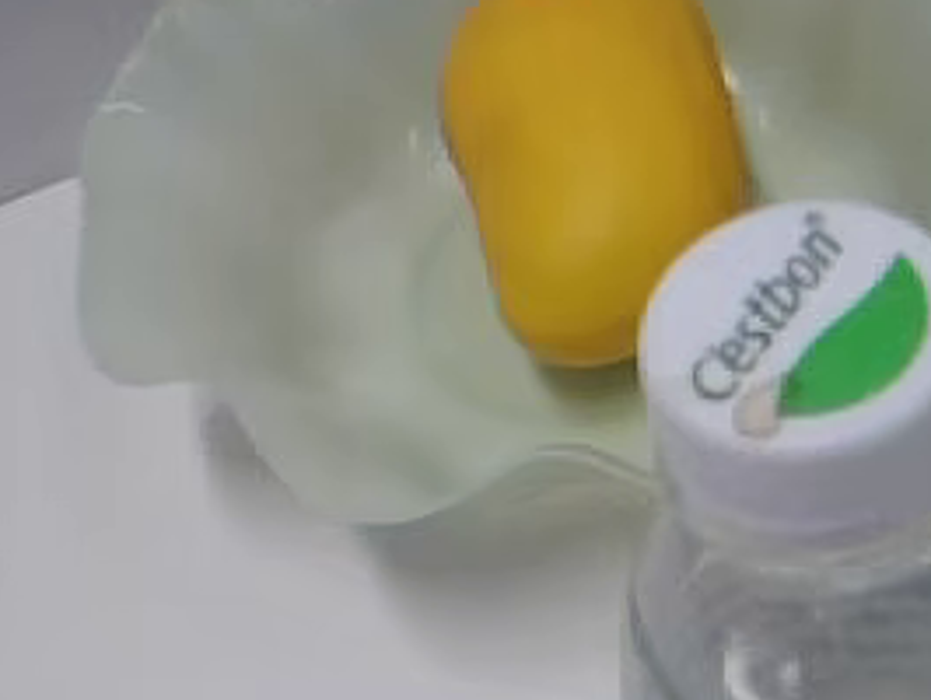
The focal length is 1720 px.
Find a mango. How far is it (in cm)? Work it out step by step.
Position in the image: (586, 99)
Edge pixels: (465, 184), (729, 102)
Size in pixels = √((729 − 465)² + (184 − 102)²) = 276 px
Real size ≈ 6.0 cm
Distance = focal length × real size ÷ size in pixels = 1720 × 6.0 ÷ 276 = 37.4 cm
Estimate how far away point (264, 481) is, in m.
0.39
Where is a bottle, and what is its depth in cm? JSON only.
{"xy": [859, 631], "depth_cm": 18.4}
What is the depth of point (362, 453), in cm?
35.6
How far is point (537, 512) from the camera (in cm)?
37.1
